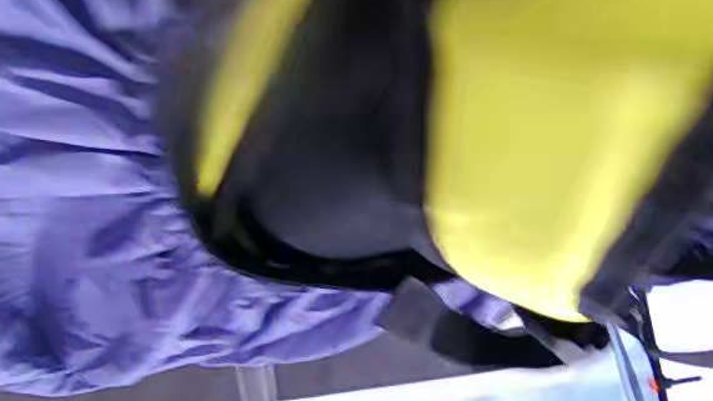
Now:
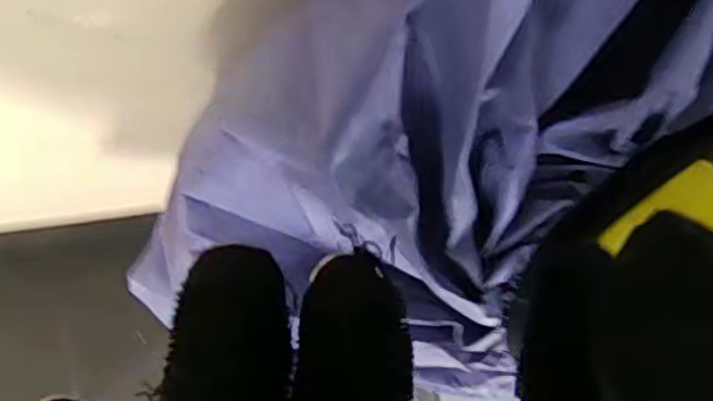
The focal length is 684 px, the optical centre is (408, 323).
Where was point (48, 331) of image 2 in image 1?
out of view
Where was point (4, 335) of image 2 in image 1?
out of view
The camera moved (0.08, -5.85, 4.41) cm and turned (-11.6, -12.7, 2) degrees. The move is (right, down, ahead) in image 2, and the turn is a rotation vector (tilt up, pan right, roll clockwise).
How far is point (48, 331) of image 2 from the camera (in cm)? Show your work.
Same point in image 1: out of view, so can't triangulate
Estimated depth: about 45.1 cm
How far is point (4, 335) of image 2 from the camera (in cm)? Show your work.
Same point in image 1: out of view, so can't triangulate
Estimated depth: about 44.3 cm
